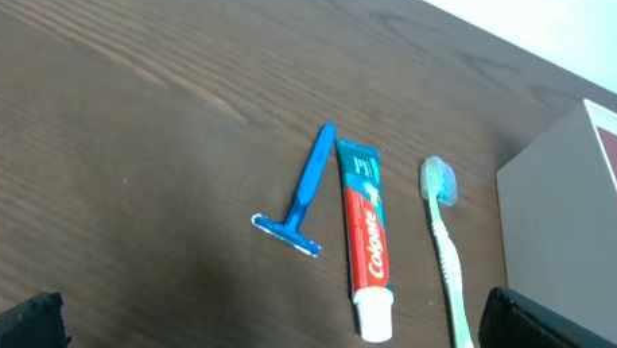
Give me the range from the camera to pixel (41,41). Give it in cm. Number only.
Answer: 27.9
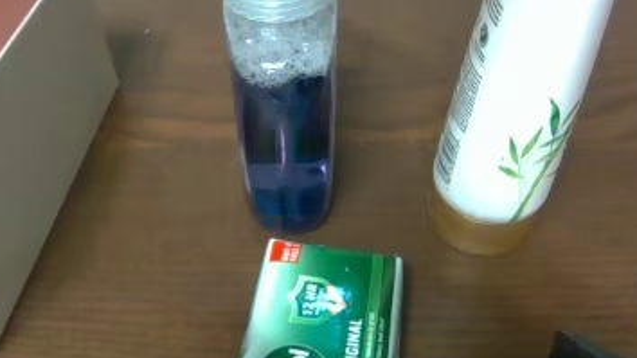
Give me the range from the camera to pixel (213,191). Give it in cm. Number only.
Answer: 30.0
